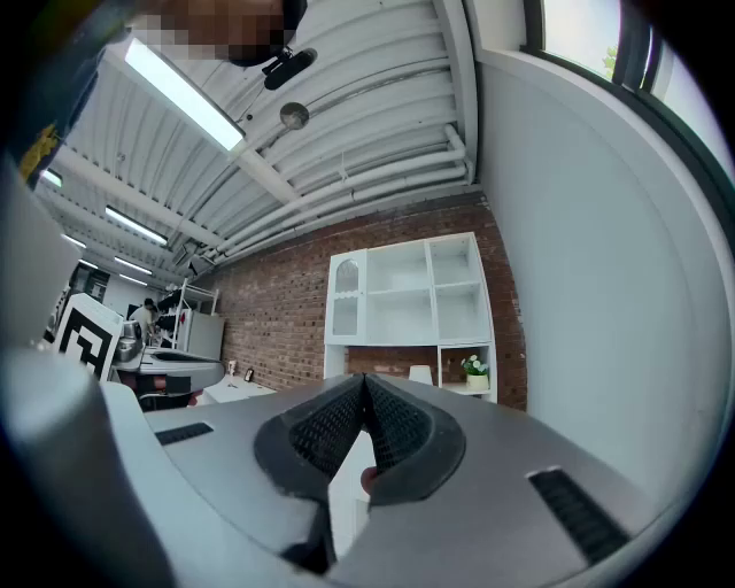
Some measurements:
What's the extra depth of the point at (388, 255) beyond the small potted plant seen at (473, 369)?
about 1.5 ft

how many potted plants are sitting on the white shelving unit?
there's one potted plant on it.

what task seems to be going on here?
it's hard to tell exactly, but someone seems to be using or testing a gripper near a white cabinet.

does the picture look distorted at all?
yes, it has a strong wide-angle fisheye look with dark, curved edges.

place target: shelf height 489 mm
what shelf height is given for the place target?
the place target's shelf height is 489 mm.

